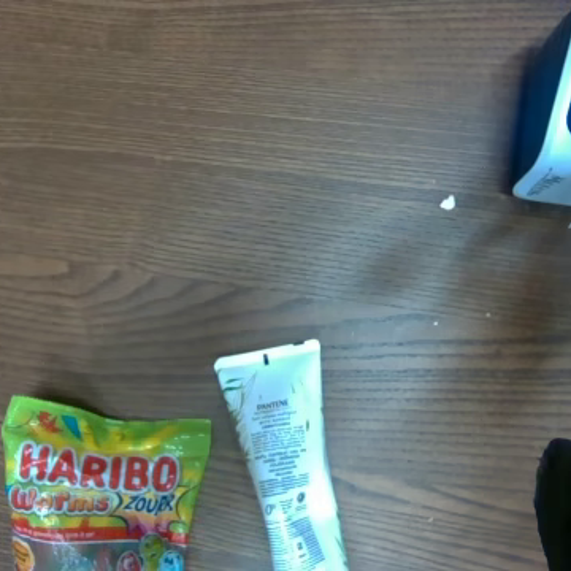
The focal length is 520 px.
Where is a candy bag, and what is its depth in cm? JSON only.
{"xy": [102, 473], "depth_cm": 34.9}
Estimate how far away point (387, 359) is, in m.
0.38
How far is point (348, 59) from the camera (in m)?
0.40
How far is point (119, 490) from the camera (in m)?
0.35
